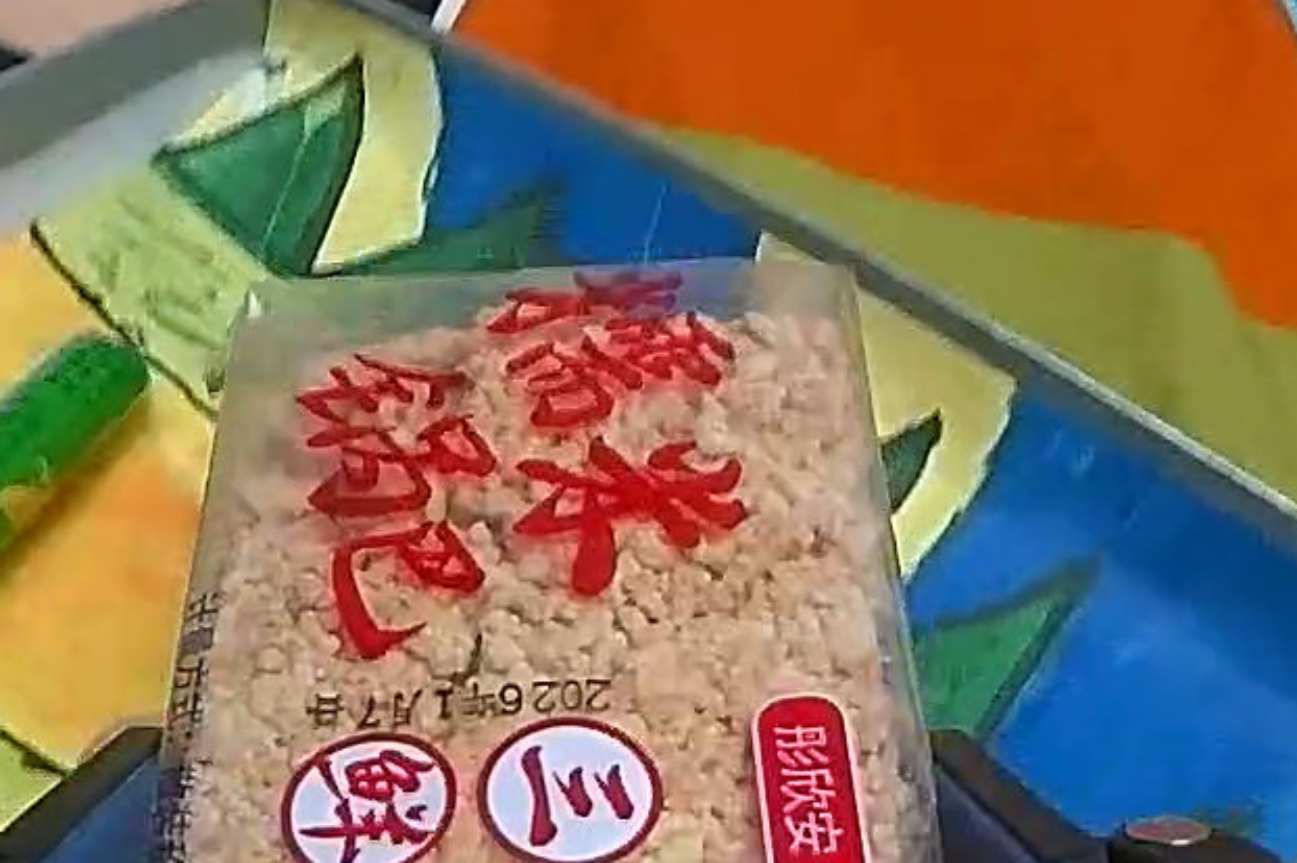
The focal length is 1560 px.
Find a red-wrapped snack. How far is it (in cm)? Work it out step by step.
Position in the image: (545, 720)
Opposite edges: (174, 691), (912, 691)
Span in the image = 912 - 174 = 738 px
Physical span ≈ 6.3 cm
Depth = focal length * physical span / span in the image = 1560 * 6.3 / 738 = 13.3 cm
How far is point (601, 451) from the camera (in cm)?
14.7
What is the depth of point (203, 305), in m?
0.275
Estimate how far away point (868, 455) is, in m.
0.146
